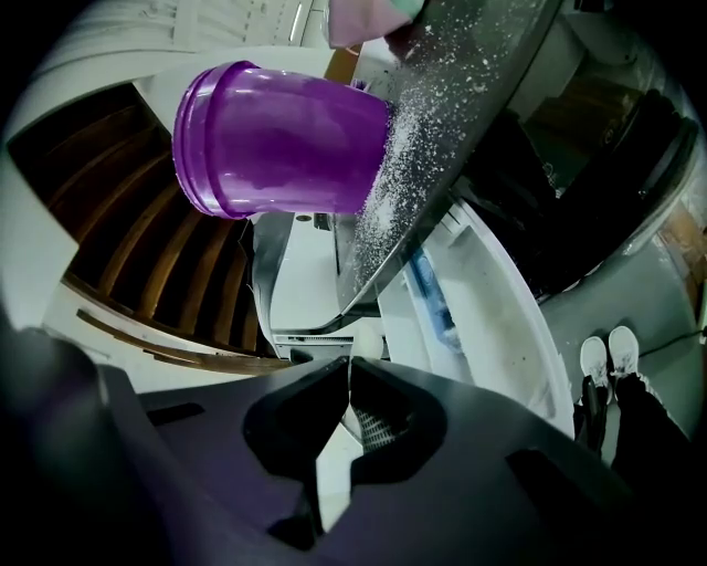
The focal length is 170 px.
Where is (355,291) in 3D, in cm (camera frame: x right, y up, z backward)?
(0.2, -1.4, -17.4)

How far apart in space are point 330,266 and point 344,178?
0.334 metres

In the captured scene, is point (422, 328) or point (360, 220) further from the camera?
point (360, 220)

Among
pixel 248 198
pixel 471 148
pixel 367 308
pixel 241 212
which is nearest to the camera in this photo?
pixel 471 148

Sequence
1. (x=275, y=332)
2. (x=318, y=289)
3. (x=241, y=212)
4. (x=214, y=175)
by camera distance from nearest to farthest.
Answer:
(x=214, y=175)
(x=241, y=212)
(x=318, y=289)
(x=275, y=332)

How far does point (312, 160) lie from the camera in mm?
115

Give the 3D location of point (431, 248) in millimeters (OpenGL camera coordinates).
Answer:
(74, 28, -147)

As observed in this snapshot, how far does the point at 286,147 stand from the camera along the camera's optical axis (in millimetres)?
102

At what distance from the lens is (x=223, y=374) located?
1.103 metres

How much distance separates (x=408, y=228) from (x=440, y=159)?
0.125 ft

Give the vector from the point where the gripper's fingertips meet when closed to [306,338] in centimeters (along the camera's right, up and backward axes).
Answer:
(-16.4, -17.2, -47.7)

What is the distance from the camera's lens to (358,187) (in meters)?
0.140

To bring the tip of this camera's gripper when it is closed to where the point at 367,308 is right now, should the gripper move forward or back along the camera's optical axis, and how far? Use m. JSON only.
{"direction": "forward", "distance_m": 0.131}

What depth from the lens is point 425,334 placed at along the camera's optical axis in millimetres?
144

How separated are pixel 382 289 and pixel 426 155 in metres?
0.142

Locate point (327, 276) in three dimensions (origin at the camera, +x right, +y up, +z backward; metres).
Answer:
(-0.071, 0.003, -0.460)

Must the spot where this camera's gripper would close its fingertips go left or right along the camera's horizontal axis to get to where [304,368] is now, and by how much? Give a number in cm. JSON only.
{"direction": "left", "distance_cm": 2.0}

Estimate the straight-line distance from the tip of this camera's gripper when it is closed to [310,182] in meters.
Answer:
0.140

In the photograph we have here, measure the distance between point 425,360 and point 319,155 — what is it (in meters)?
0.233

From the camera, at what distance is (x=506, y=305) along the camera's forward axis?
10.0 cm

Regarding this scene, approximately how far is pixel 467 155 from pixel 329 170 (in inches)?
4.22

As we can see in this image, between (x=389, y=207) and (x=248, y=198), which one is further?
(x=248, y=198)

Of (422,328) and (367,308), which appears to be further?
(367,308)

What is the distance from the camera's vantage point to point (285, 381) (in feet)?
0.225

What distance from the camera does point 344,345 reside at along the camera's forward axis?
653 mm

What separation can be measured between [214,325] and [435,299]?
146.9cm

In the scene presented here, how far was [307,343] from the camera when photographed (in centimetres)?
60.6
